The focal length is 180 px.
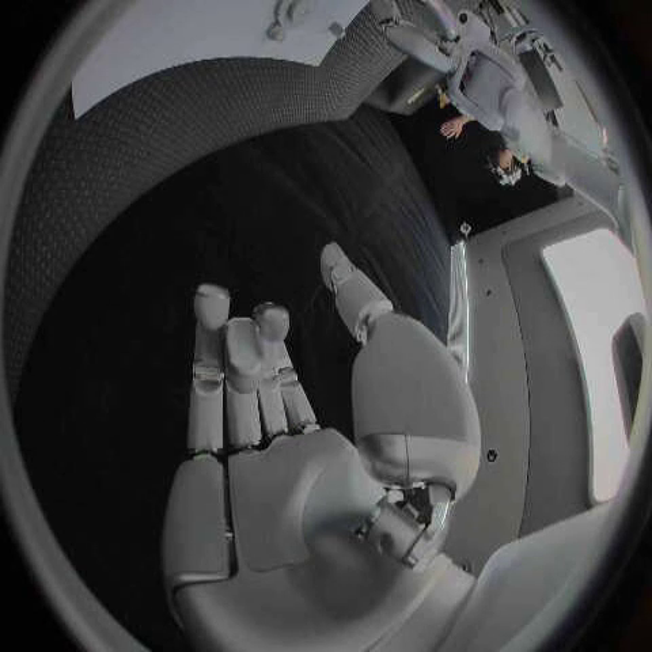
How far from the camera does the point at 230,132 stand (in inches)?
9.35
